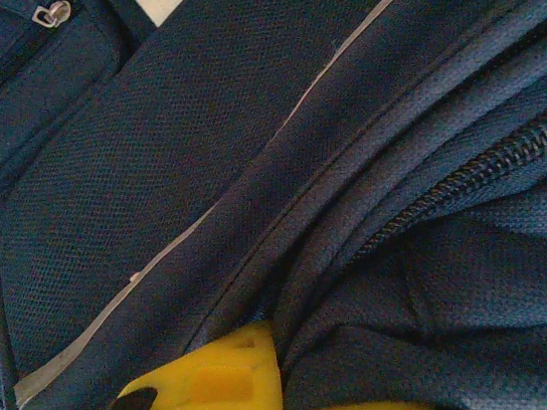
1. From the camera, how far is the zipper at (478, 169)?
Approx. 7.0cm.
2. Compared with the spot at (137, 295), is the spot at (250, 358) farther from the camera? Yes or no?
No.
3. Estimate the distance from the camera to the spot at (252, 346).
Approx. 8.0cm.
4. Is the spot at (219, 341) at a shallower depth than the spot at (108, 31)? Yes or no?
Yes.
